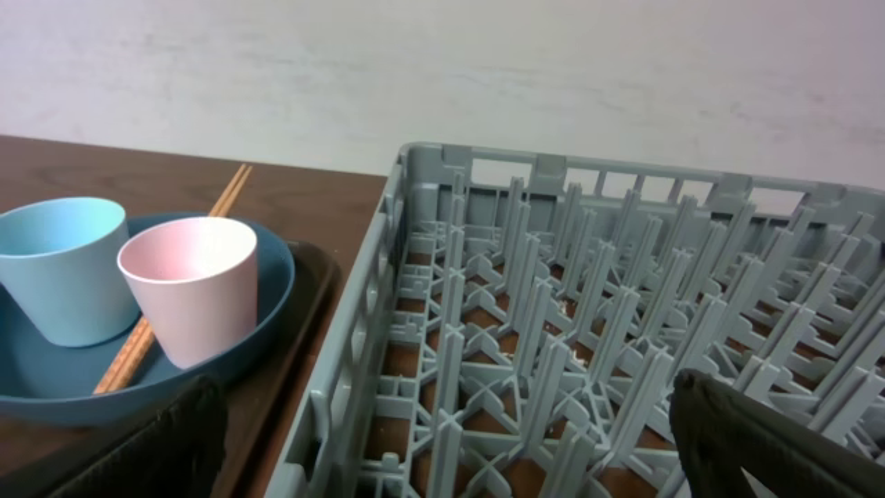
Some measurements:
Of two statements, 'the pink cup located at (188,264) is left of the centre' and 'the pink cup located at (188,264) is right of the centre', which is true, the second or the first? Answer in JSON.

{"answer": "the first"}

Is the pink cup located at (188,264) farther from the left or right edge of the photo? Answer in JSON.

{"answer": "right"}

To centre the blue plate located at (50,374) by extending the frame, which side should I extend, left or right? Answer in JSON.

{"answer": "left"}

